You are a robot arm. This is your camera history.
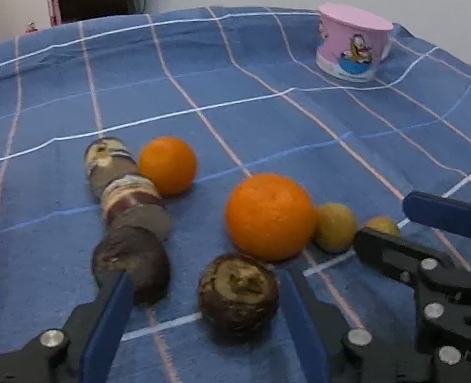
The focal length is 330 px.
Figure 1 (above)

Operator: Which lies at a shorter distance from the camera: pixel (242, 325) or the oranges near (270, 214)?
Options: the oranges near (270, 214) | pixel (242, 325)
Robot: pixel (242, 325)
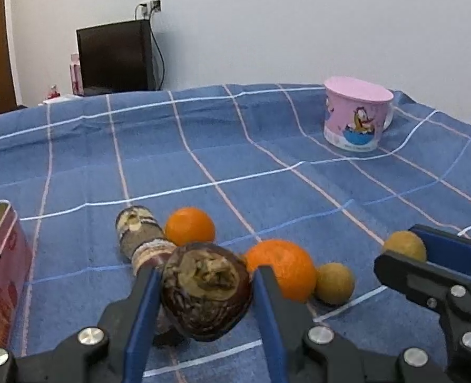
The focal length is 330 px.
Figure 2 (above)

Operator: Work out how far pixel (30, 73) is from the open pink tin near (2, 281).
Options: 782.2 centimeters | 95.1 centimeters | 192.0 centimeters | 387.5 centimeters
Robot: 387.5 centimeters
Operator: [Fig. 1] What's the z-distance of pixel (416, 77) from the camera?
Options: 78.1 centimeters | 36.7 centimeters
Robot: 36.7 centimeters
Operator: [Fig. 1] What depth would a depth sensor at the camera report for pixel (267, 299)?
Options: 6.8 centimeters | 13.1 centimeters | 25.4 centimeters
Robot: 13.1 centimeters
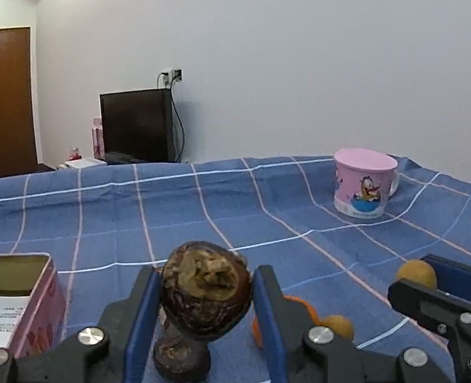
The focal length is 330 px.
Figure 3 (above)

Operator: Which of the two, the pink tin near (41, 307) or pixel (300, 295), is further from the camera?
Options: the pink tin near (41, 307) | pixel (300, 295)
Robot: pixel (300, 295)
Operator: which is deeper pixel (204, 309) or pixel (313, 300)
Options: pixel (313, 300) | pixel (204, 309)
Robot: pixel (313, 300)
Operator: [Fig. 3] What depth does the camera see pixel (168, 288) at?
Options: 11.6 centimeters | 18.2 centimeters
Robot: 11.6 centimeters
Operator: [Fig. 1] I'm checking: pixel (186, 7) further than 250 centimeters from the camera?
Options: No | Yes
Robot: No
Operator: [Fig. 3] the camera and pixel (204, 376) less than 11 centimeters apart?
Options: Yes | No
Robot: No
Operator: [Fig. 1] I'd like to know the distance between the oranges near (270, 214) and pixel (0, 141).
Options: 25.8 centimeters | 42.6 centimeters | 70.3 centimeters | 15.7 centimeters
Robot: 25.8 centimeters
